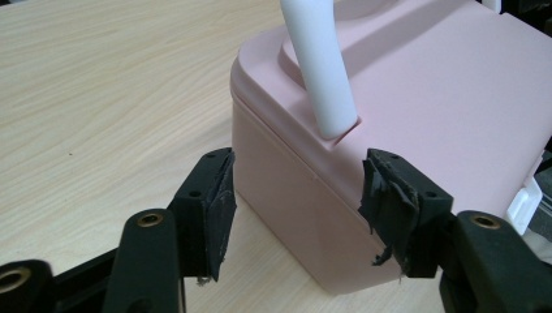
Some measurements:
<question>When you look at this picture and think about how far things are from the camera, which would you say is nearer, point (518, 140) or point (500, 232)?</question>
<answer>point (500, 232)</answer>
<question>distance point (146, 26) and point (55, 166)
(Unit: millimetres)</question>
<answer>223</answer>
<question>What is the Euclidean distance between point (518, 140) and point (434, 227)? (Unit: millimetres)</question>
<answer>115</answer>
